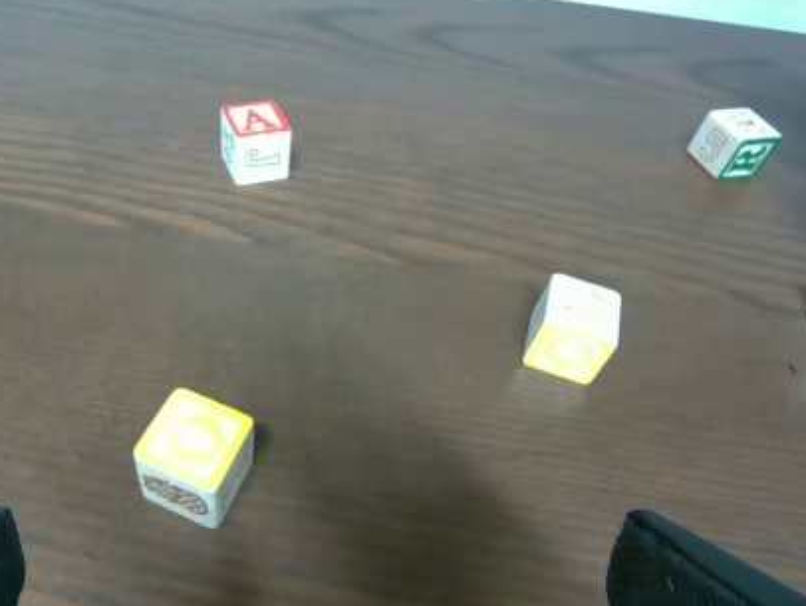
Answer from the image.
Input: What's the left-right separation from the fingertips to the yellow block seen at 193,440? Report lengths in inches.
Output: left 1.4 in
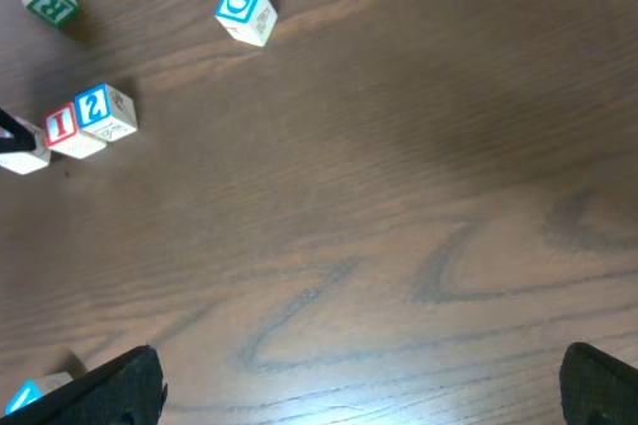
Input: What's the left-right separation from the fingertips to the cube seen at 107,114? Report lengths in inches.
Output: left 7.4 in
